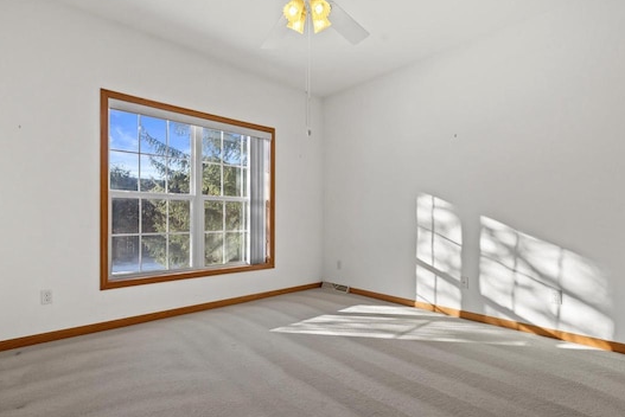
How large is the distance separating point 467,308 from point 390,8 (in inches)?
117

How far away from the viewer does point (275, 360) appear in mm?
2434

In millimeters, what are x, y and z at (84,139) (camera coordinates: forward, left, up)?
(2929, 2044, 619)

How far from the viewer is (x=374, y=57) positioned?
3.87m

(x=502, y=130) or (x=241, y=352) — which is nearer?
(x=241, y=352)

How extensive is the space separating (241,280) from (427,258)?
222 centimetres

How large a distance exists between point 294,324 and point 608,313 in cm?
259

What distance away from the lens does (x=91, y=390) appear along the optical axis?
6.42ft

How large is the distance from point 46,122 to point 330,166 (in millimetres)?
3373

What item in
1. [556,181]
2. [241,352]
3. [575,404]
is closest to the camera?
[575,404]

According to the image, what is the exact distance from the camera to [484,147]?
3.49 m

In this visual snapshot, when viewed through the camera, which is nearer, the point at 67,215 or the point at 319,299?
the point at 67,215

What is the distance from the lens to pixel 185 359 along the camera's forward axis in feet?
7.95

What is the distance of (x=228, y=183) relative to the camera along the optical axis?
4143 millimetres

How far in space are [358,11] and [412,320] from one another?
298 cm

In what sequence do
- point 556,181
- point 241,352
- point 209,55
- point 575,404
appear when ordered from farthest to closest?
1. point 209,55
2. point 556,181
3. point 241,352
4. point 575,404

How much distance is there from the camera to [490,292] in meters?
3.39

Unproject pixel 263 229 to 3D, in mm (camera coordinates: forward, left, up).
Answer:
(4387, 651, -277)

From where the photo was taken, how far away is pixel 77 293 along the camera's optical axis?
9.34 ft

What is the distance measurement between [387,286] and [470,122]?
83.3 inches

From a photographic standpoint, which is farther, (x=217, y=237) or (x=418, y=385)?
(x=217, y=237)

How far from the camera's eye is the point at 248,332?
3018 millimetres

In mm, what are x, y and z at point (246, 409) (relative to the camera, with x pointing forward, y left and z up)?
(1808, 370, -1108)
